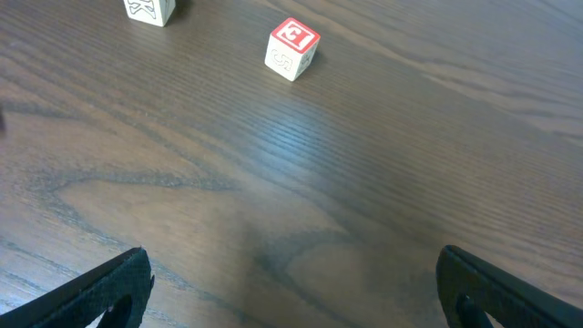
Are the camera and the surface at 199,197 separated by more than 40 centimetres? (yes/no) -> No
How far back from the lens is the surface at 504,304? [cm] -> 6.3 centimetres
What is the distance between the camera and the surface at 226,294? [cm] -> 16.5 centimetres
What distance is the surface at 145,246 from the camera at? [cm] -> 16.7 centimetres
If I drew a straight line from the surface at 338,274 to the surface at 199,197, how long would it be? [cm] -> 9.9 centimetres
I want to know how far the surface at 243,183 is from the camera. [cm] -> 19.5 centimetres
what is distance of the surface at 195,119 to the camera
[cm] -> 20.8 centimetres
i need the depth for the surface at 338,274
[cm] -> 18.3 centimetres
